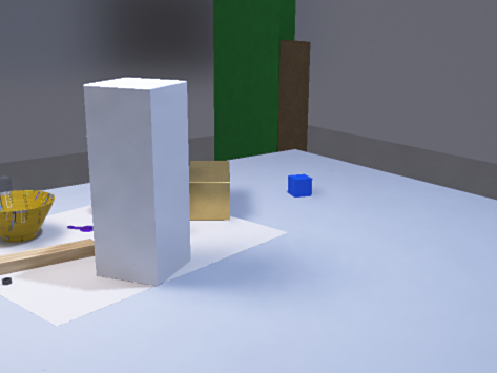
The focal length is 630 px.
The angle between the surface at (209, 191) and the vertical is 0 degrees.
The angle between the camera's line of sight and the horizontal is 15 degrees.
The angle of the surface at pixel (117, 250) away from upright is 0 degrees.
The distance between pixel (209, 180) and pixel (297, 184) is 17.9 centimetres.
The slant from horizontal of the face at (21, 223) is 61 degrees.
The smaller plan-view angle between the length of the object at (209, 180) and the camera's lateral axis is 88 degrees.
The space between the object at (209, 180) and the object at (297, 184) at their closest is 9.8 centimetres.
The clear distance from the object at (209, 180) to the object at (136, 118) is 13.3 centimetres.
